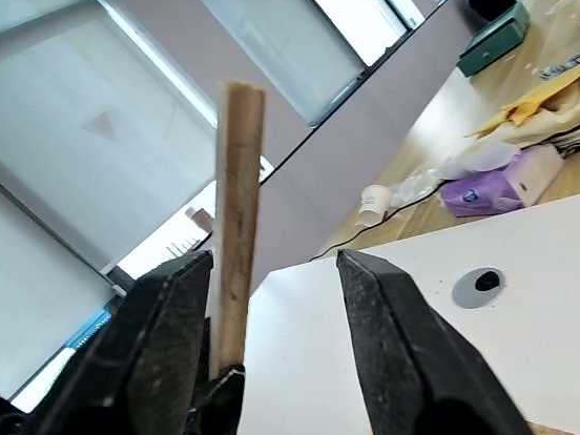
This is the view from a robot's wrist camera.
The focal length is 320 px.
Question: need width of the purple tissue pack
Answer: 5.9 cm

